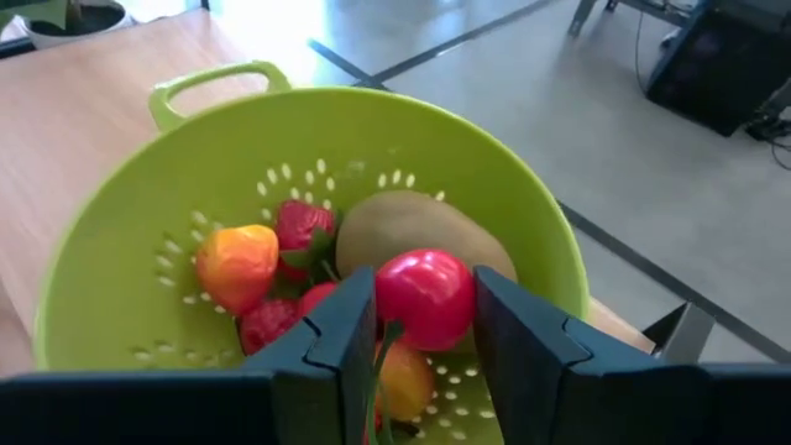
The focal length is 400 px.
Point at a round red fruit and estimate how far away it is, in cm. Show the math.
Pixel: (423, 297)
Edges: (425, 249), (425, 351)
Size in the image = 351 - 249 = 102 px
Actual size ~ 2.6 cm
Distance = focal length * actual size / size in the image = 400 * 2.6 / 102 = 10.2 cm
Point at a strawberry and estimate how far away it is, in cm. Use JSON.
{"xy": [303, 229], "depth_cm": 15.6}
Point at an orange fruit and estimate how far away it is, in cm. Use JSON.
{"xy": [237, 262], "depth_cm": 14.1}
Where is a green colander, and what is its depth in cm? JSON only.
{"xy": [162, 235], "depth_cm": 14.1}
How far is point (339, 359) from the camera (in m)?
0.061
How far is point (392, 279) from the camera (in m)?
0.101
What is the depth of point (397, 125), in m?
0.170
